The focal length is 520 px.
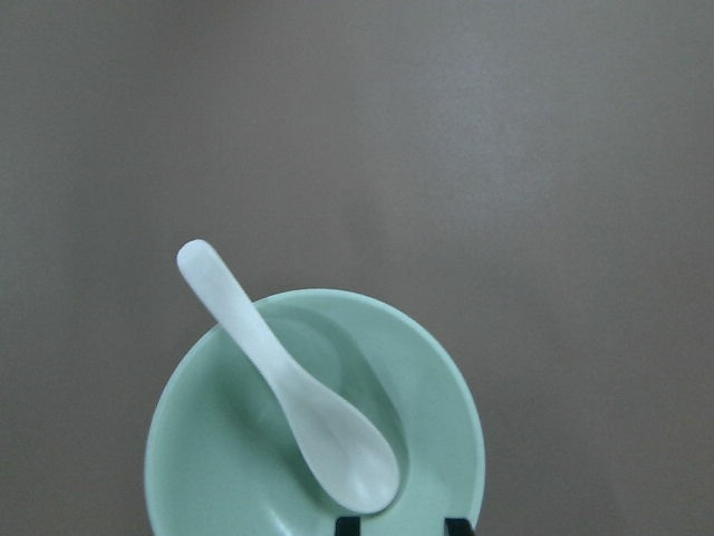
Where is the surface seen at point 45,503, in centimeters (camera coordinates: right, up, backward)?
(-15.8, -11.9, -25.8)

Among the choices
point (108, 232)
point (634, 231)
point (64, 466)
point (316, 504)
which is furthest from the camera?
point (108, 232)

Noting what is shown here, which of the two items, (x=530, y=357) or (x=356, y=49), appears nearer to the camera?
(x=530, y=357)

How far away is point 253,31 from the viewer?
1.173 feet

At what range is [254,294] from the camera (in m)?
0.290

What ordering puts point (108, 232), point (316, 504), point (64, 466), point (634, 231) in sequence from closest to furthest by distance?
point (316, 504) < point (64, 466) < point (634, 231) < point (108, 232)

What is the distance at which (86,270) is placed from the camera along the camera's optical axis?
302 millimetres

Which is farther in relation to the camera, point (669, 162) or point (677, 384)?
point (669, 162)

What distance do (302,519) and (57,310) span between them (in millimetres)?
182

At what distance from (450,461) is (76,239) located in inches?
9.78

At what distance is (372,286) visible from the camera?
286 millimetres

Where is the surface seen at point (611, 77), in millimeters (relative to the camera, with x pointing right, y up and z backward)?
(159, 118, -323)

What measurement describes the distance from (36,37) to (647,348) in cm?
44.8

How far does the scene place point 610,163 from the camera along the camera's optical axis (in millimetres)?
302

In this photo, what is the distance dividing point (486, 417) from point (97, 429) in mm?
201

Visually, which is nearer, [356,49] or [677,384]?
[677,384]

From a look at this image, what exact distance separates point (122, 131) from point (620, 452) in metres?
0.343

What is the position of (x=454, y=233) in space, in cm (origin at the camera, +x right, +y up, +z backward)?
(5.5, 1.8, -29.3)

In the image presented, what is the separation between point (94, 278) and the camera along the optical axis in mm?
300

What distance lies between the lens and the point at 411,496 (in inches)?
9.16

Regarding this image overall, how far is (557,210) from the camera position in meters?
0.294

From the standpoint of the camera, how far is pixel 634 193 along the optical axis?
294mm

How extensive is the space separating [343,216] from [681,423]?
20.4cm
